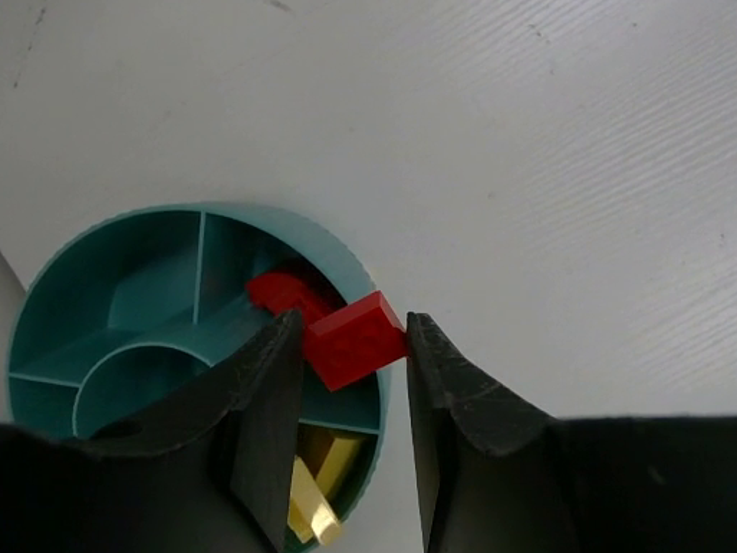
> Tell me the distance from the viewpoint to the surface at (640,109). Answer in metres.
Approx. 0.270 m
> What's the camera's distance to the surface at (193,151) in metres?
Approx. 0.296 m
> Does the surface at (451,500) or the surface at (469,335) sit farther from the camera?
The surface at (469,335)
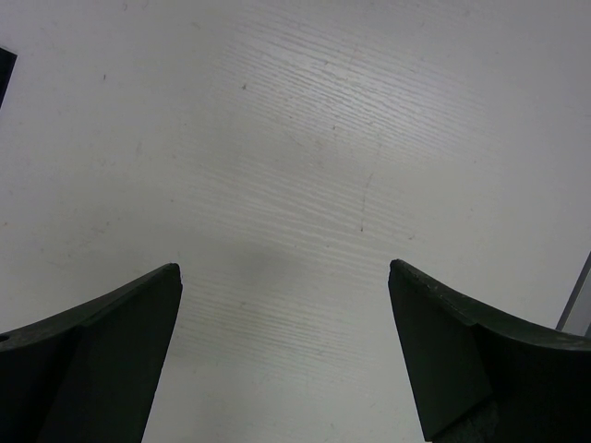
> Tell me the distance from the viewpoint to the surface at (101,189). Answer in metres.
Approx. 0.238 m
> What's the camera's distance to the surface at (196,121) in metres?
Approx. 0.235 m
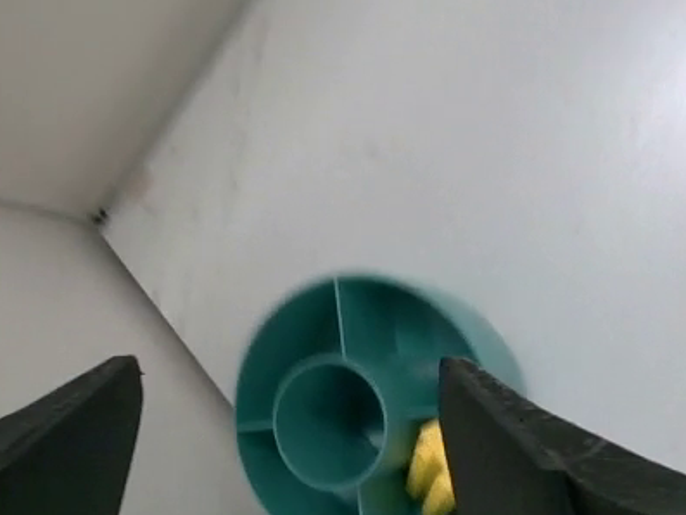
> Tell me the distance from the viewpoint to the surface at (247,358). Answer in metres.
Approx. 0.374 m
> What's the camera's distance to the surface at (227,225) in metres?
Approx. 0.513 m
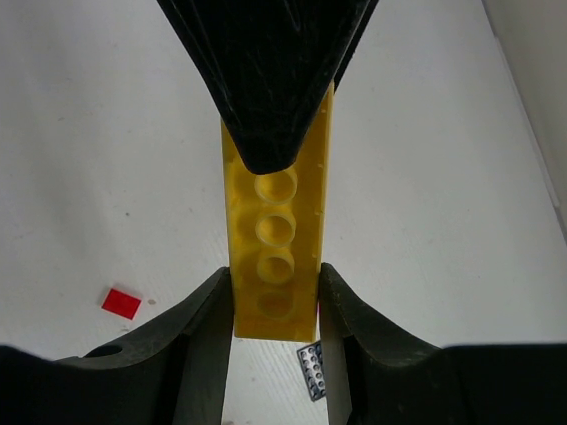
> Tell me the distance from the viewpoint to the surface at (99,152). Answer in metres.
Approx. 0.305 m
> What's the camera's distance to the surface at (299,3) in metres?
Approx. 0.080 m
